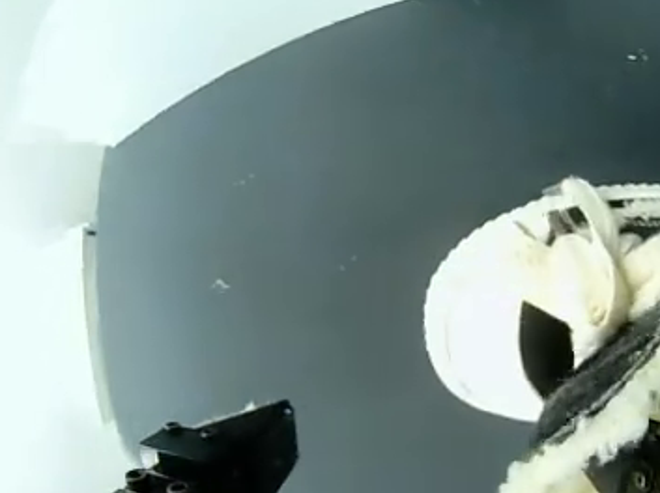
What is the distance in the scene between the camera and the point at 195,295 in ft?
0.923

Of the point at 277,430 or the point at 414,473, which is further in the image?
the point at 414,473

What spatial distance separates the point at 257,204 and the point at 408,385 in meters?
0.143

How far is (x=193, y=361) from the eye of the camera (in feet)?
0.933

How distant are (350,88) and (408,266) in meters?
0.109

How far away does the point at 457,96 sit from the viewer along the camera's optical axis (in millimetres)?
187

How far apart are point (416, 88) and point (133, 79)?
228 millimetres

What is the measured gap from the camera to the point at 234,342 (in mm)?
260

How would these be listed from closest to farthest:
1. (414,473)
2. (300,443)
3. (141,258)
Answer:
(414,473)
(300,443)
(141,258)

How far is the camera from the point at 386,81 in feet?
0.683

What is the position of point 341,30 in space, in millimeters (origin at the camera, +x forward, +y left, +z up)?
(226, 1, 137)

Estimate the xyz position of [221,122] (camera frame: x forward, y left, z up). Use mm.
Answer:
(273, 83, 89)

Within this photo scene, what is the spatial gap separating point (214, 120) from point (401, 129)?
0.150m

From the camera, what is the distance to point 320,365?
0.224 m

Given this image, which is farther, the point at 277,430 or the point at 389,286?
the point at 389,286

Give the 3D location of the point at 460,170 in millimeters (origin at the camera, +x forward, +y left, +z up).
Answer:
(185, -63, 38)

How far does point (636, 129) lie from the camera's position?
0.140 meters

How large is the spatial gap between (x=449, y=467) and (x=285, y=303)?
134 millimetres

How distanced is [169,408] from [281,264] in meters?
0.185

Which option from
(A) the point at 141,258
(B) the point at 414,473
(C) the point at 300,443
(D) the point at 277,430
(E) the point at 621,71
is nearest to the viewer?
(D) the point at 277,430

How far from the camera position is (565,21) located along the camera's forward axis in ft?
0.516

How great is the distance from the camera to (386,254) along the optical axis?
0.669ft
